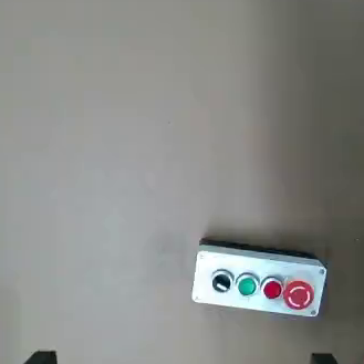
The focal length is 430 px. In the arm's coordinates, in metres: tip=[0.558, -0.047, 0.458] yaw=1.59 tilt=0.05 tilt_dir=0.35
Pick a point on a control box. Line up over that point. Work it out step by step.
Control box: pixel (257, 284)
Spot straight below the gripper: (204, 199)
Error right in the picture: about 0.069 m
Error up in the picture: about -0.102 m
Picture right, in the arm's axes = (cos(yaw), sin(yaw)) = (cos(1.59), sin(1.59)) = (-0.019, 1.000)
Picture up, in the arm's axes = (-sin(yaw), cos(yaw)) = (-1.000, -0.019)
Move = error right * picture right + error up * picture up = 0.069 * (-0.019, 1.000) + (-0.102) * (-1.000, -0.019) = (0.101, 0.071) m
Target = tip + move = (0.558, -0.047) + (0.101, 0.071) = (0.659, 0.024) m
Distance to move = sqrt(0.101^2 + 0.071^2) = 0.123 m
Lined up already (within 0.02 m)? 0.123 >= 0.02, so no
